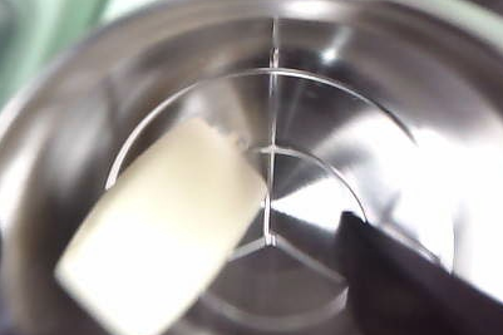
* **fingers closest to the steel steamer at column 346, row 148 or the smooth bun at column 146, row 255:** smooth bun
